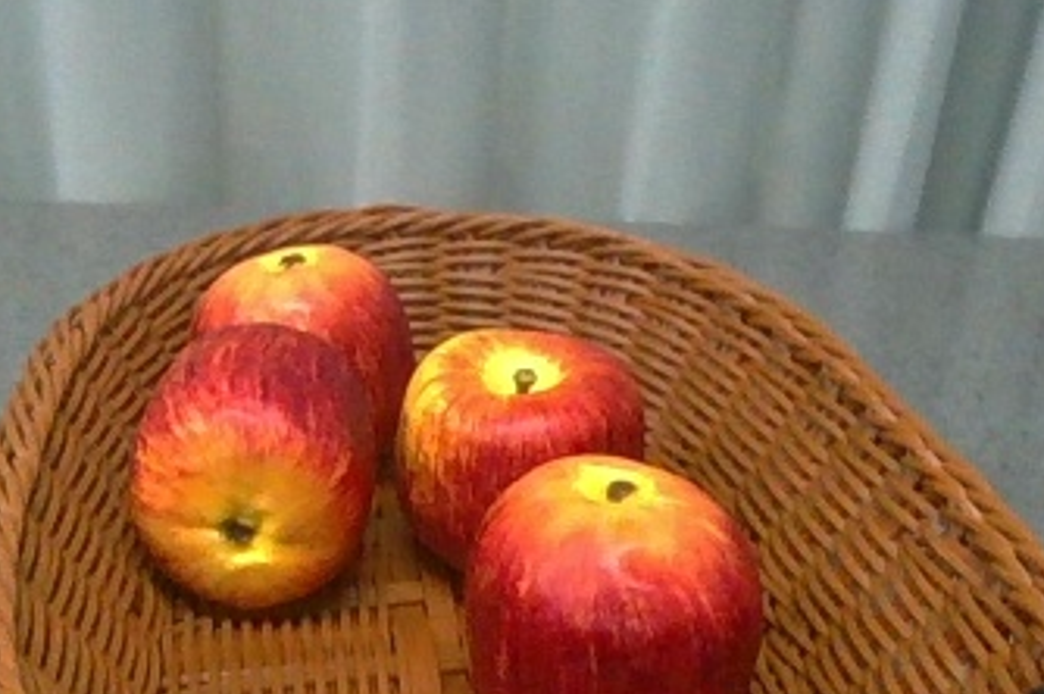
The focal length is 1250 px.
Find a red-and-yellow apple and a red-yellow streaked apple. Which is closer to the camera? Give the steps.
Red-and-yellow apple: at (614, 586), depth: about 25.9 cm
Red-yellow streaked apple: at (251, 461), depth: about 31.1 cm
Compare the depths: 25.9 < 31.1
Closer to the camera: red-and-yellow apple
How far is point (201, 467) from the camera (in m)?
0.312
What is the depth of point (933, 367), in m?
0.516
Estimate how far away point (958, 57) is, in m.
0.639
